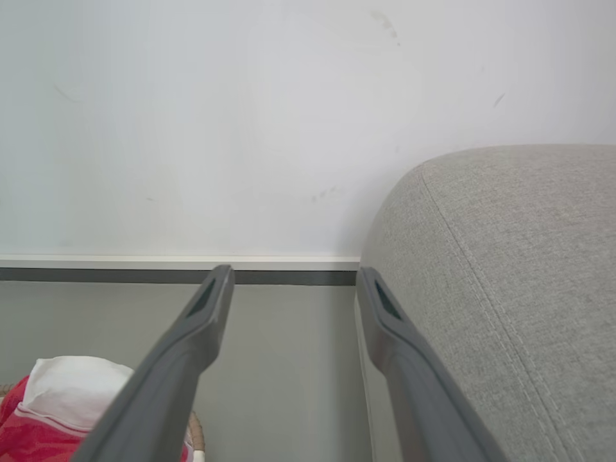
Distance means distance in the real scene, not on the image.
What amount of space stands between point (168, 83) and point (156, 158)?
0.114 metres

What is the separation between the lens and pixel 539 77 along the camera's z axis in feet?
1.340

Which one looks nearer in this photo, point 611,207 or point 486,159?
point 611,207

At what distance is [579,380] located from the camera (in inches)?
5.29

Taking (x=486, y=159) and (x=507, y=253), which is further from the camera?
(x=486, y=159)

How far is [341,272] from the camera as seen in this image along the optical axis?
608 millimetres

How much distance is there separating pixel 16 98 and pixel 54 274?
1.163 feet

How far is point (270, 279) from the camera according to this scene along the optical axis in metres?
0.620

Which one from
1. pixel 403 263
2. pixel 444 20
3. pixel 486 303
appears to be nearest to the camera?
pixel 486 303

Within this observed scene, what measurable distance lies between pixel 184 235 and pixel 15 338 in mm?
346

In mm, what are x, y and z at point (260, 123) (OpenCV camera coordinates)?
(-68, -149, 444)

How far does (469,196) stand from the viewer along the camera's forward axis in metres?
0.253

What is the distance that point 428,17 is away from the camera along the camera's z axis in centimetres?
37.3

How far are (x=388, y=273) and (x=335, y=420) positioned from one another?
0.269 metres

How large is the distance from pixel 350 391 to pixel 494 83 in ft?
1.534

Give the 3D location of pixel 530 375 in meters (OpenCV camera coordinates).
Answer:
(0.108, 0.069, 0.146)

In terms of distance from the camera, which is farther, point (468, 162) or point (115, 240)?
point (115, 240)

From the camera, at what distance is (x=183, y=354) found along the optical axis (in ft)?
0.238

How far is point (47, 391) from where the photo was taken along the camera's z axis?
28.5 cm

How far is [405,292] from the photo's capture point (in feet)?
0.800

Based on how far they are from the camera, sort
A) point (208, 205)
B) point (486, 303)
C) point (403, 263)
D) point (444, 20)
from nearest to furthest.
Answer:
1. point (486, 303)
2. point (403, 263)
3. point (444, 20)
4. point (208, 205)

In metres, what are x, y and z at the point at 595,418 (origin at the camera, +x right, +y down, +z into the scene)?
(0.122, 0.078, 0.122)

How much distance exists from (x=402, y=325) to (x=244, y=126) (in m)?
0.419
